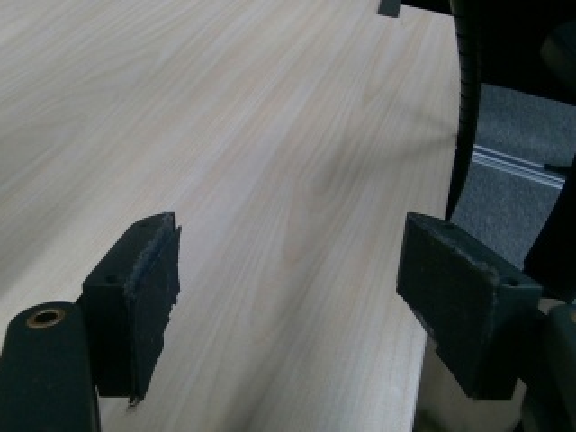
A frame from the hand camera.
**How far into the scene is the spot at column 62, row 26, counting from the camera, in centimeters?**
31.7 centimeters

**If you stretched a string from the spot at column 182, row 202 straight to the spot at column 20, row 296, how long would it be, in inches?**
3.5 inches

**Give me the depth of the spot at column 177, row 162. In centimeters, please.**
22.9 centimeters

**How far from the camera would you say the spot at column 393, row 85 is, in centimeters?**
31.0 centimeters

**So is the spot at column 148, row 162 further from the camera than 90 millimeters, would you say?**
yes

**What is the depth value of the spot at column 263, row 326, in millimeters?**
171 millimeters

